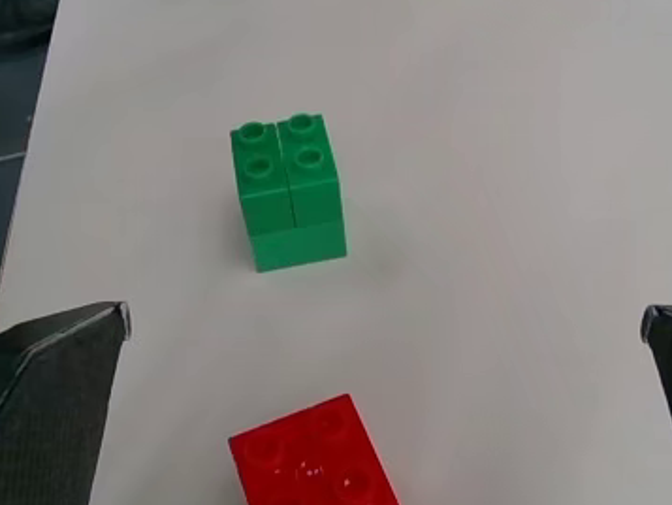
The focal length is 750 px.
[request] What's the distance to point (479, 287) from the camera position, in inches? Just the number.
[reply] 9.3
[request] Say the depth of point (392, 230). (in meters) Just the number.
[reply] 0.252
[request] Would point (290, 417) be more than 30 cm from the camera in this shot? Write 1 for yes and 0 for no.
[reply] 0
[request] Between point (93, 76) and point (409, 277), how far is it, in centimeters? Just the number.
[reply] 17.5
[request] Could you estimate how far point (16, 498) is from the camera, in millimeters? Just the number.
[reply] 68
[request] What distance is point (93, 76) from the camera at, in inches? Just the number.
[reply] 12.7
